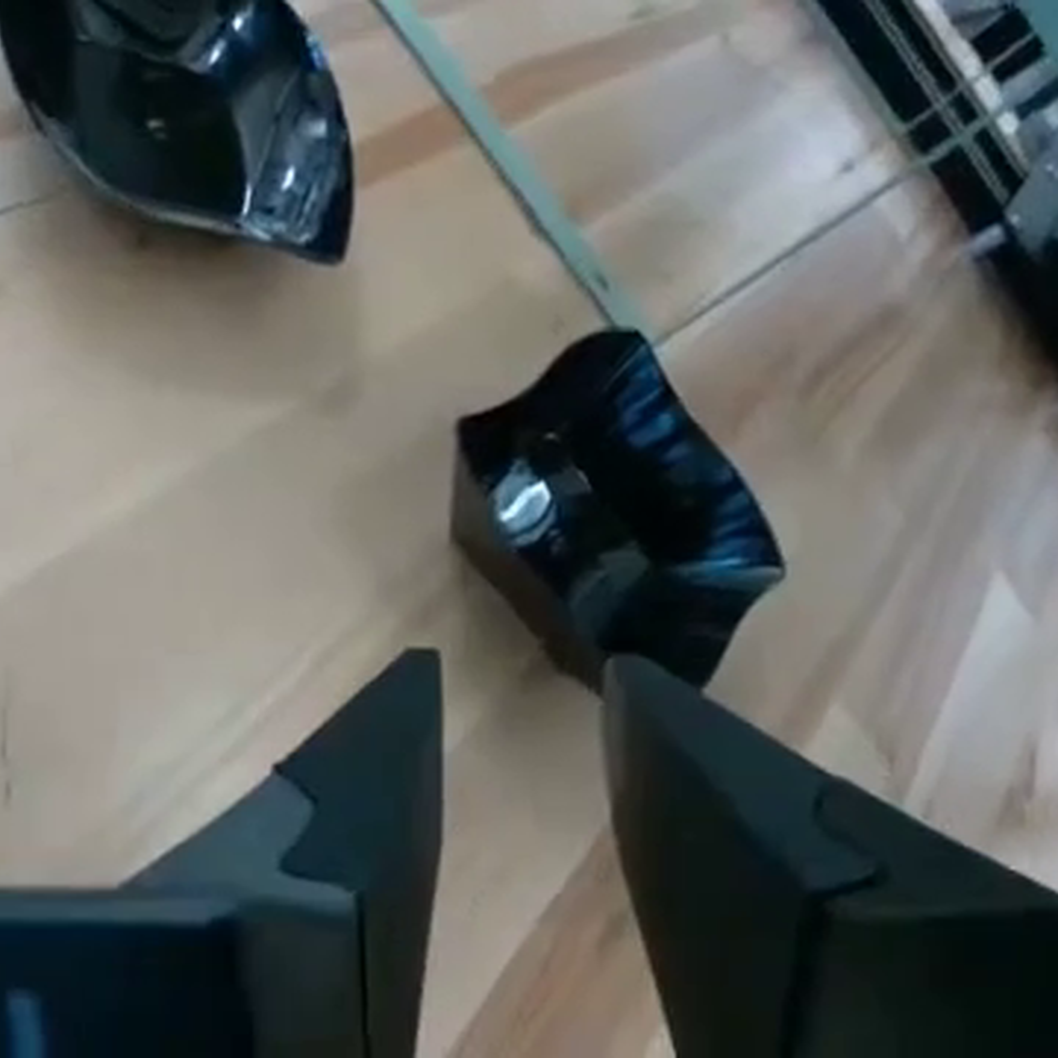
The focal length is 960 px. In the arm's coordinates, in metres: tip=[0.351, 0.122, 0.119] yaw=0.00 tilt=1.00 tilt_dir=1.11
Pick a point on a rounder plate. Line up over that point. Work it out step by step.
Rounder plate: at (177, 121)
Where the gripper would land: (194, 857)
Offset right in the image ≈ -0.037 m
Offset up in the image ≈ 0.162 m
Image right, in the arm's axes = (cos(yaw), sin(yaw)) = (cos(0.00), sin(0.00)) = (1.000, 0.000)
Image up, in the arm's axes = (-sin(yaw), cos(yaw)) = (0.000, 1.000)
Move = offset right × image right + offset up × image up = -0.037 × (1.000, 0.000) + 0.162 × (0.000, 1.000) = (-0.037, 0.162) m
Target = tip + move = (0.351, 0.122) + (-0.037, 0.162) = (0.314, 0.284) m
Length of the move = √((-0.037)² + 0.162²) = 0.166 m
Lined up already (within 0.02 m)? 0.166 ≥ 0.02, so no
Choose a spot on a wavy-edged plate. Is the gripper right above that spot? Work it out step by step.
Wavy-edged plate: at (621, 545)
Where the gripper would land: (194, 857)
Offset right in the image ≈ 0.112 m
Offset up in the image ≈ 0.097 m
Image right, in the arm's axes = (cos(yaw), sin(yaw)) = (cos(0.00), sin(0.00)) = (1.000, 0.000)
Image up, in the arm's axes = (-sin(yaw), cos(yaw)) = (0.000, 1.000)
Move = offset right × image right + offset up × image up = 0.112 × (1.000, 0.000) + 0.097 × (0.000, 1.000) = (0.112, 0.097) m
Target = tip + move = (0.351, 0.122) + (0.112, 0.097) = (0.463, 0.219) m
Length of the move = √(0.112² + 0.097²) = 0.148 m
Lined up (within 0.02 m)? 0.148 ≥ 0.02, so no
